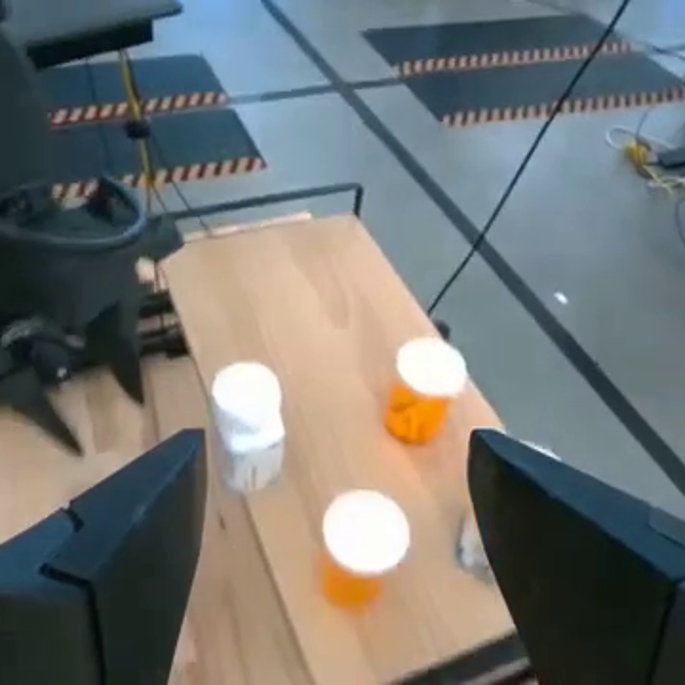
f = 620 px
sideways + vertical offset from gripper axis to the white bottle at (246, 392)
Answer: Move the gripper 0.034 meters left and 0.094 meters down.
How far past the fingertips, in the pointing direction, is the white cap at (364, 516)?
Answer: I'd say 0.178 meters.
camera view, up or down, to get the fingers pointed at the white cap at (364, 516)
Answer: Shift down.
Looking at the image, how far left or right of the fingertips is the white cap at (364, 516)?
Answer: 0.030 meters right.
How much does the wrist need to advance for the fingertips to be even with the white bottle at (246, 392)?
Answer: Approx. 0.226 meters.
